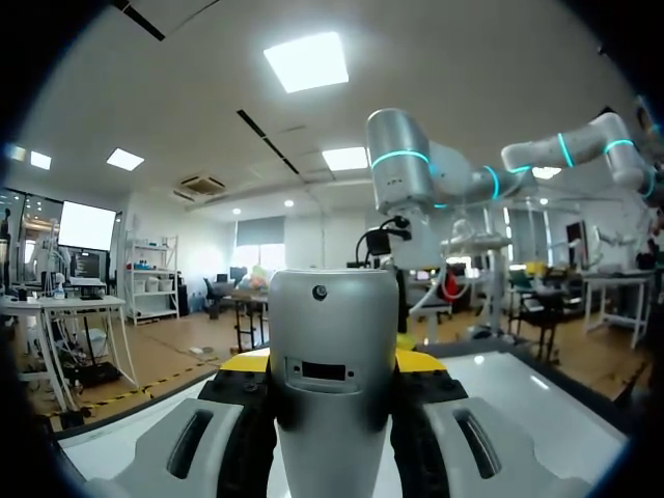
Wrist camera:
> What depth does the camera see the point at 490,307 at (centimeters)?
170 centimeters
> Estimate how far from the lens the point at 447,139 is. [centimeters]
237 centimeters
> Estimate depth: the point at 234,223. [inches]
215 inches
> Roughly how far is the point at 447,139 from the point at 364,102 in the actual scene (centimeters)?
131 centimeters
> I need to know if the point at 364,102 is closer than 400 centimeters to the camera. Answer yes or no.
yes
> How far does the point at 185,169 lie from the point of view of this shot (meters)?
2.75 meters
